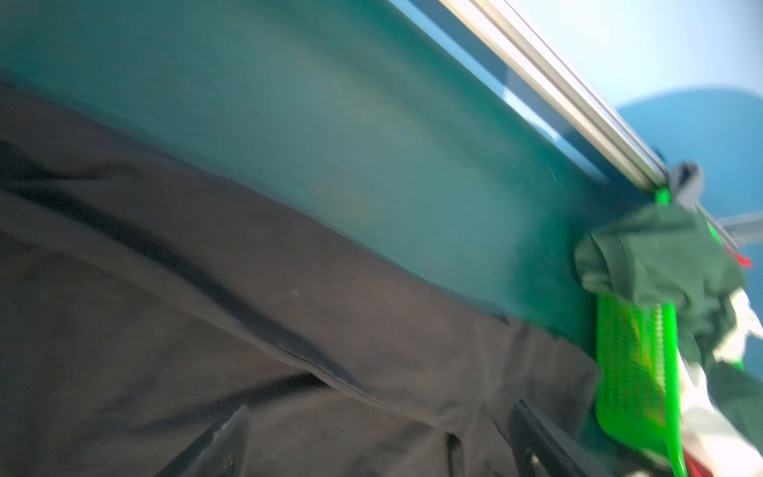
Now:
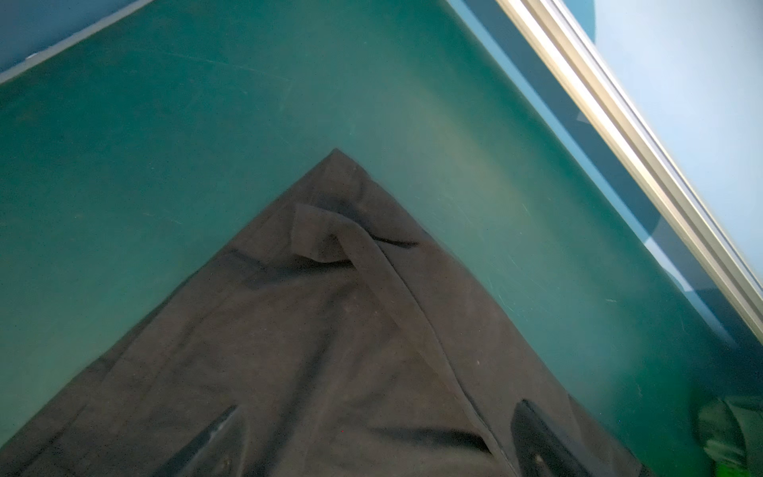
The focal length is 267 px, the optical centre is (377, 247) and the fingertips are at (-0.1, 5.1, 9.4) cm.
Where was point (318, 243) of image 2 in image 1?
out of view
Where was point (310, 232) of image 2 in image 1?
out of view
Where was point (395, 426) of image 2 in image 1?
[183, 409]
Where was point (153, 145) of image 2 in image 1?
out of view
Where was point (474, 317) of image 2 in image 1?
[272, 242]
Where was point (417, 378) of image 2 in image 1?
[209, 339]
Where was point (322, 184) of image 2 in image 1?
out of view
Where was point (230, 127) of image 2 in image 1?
out of view
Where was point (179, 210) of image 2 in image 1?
out of view
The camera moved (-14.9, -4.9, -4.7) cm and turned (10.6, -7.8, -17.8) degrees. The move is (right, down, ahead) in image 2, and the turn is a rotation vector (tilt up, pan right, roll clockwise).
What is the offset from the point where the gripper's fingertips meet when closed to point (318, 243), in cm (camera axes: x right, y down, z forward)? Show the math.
Same point in image 1: out of view, so can't triangulate
Estimated depth ~ 22.8 cm
Right of the camera = (x - centre x) * depth / focal length = (318 - 377) * 22.8 / 267 = -5.0 cm
Down from the camera = (y - centre y) * depth / focal length = (243 - 247) * 22.8 / 267 = -0.3 cm
From the fingertips = (right, down, depth) - fingertips = (-5.0, -0.3, 22.8) - (-0.1, 5.1, 9.4) = (-4.9, -5.4, 13.4) cm
Between the fingers? no
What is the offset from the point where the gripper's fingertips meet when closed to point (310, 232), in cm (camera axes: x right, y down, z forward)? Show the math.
Same point in image 1: out of view, so can't triangulate
Estimated depth ~ 22.7 cm
Right of the camera = (x - centre x) * depth / focal length = (310 - 377) * 22.7 / 267 = -5.7 cm
Down from the camera = (y - centre y) * depth / focal length = (232 - 247) * 22.7 / 267 = -1.3 cm
From the fingertips = (right, down, depth) - fingertips = (-5.7, -1.3, 22.7) - (-0.1, 5.1, 9.4) = (-5.6, -6.4, 13.3) cm
Between the fingers? no
